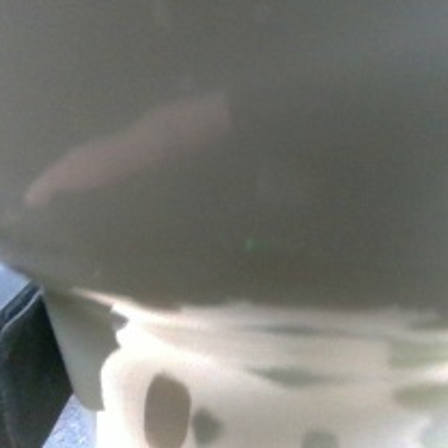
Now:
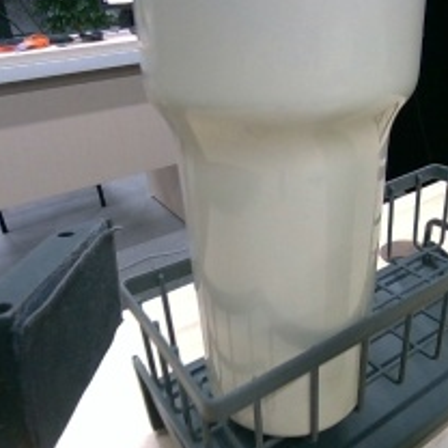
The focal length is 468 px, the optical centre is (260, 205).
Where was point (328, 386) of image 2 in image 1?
out of view
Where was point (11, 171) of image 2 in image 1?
hidden
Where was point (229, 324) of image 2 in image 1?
out of view
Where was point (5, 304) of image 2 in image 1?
on the gripper
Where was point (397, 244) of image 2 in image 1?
hidden
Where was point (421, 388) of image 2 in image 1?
out of view
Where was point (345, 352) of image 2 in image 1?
out of view
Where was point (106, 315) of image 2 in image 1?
on the gripper
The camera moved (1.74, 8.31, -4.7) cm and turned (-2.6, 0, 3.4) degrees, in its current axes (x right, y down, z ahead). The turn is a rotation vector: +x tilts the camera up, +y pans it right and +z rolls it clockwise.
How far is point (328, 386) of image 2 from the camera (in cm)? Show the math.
Match in image 1: out of view, so can't triangulate
Depth by eye ~ 19.1 cm
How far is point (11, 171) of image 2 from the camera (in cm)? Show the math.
Match in image 1: hidden, so can't triangulate
Depth by eye ~ 133.4 cm
